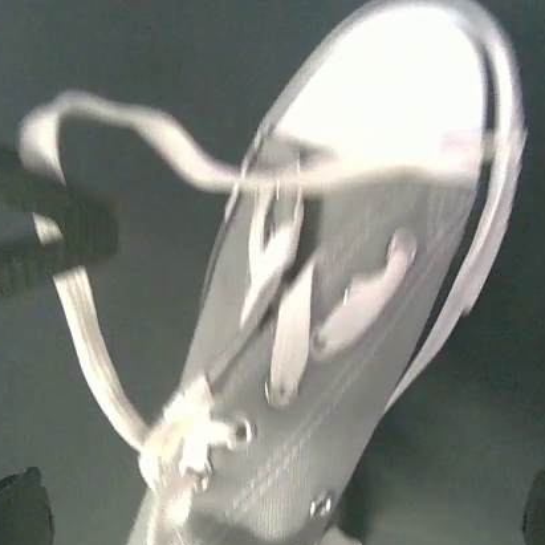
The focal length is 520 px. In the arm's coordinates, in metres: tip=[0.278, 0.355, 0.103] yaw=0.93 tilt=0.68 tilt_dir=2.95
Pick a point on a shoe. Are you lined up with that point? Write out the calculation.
Shoe: pixel (350, 259)
Going straight down, the gripper lands at: (349, 466)
Error right in the picture: about 0.004 m
Error up in the picture: about 0.055 m
Picture right, in the arm's axes = (cos(yaw), sin(yaw)) = (cos(0.93), sin(0.93)) = (0.598, 0.802)
Picture up, in the arm's axes = (-sin(yaw), cos(yaw)) = (-0.802, 0.598)
Move = error right * picture right + error up * picture up = 0.004 * (0.598, 0.802) + 0.055 * (-0.802, 0.598) = (-0.042, 0.036) m
New position = tip + move = (0.278, 0.355) + (-0.042, 0.036) = (0.236, 0.391) m
Distance to move = sqrt((-0.042)^2 + 0.036^2) = 0.055 m
Lined up (within 0.02 m)? 0.055 >= 0.02, so no
